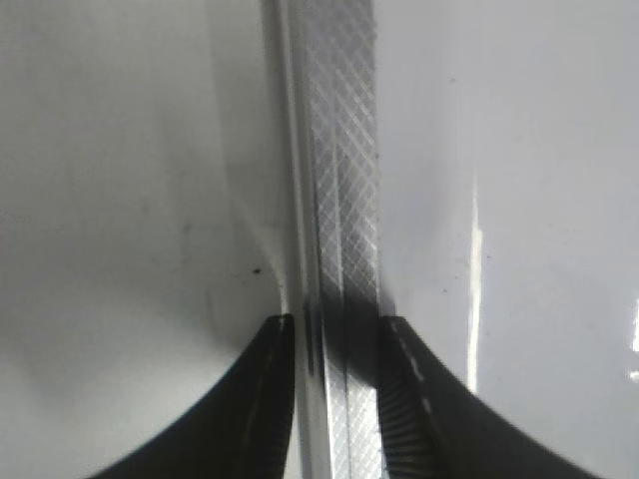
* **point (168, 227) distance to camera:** 0.107 metres.
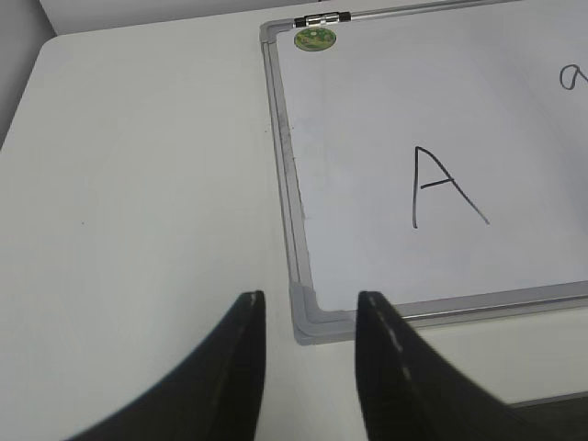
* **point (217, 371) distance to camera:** 0.080 metres.
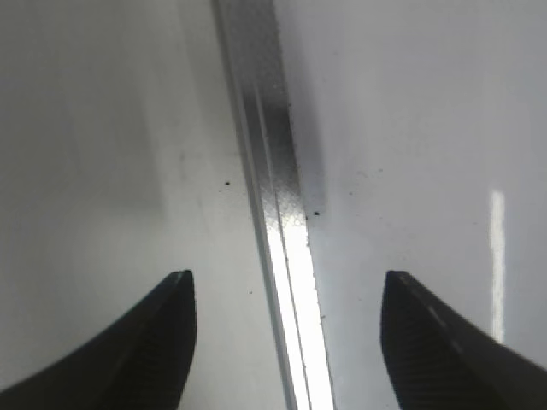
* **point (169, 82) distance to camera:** 0.148 metres.
